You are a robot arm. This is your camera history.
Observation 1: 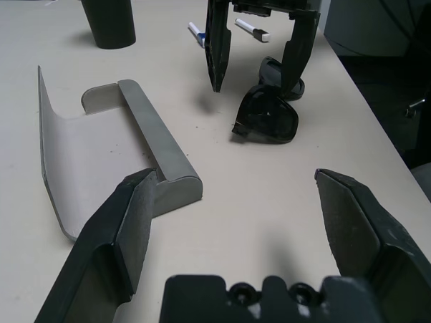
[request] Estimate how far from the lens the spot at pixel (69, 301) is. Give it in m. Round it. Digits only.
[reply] 0.06
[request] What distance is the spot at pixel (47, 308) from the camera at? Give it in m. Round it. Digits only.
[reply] 0.06
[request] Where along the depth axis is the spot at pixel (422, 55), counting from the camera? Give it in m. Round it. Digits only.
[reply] 2.00
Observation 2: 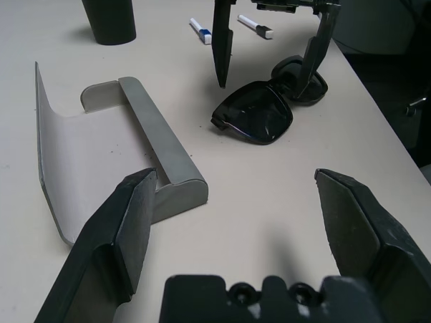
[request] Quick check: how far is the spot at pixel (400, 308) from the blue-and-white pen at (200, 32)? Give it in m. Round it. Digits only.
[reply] 0.44
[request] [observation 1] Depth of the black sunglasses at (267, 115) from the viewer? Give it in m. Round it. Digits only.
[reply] 0.24
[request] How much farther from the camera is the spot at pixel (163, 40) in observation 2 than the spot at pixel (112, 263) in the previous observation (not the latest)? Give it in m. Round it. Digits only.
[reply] 0.36
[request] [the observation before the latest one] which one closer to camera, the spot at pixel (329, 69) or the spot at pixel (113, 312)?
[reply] spot at pixel (113, 312)
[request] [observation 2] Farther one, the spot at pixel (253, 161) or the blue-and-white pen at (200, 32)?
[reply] blue-and-white pen at (200, 32)
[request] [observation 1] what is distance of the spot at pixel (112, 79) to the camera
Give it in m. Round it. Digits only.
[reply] 0.36
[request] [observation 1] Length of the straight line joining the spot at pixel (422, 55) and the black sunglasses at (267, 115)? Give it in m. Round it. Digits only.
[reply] 2.39
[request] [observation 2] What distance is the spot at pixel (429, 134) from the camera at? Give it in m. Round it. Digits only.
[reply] 1.10
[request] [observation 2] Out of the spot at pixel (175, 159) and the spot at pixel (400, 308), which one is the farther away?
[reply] spot at pixel (175, 159)
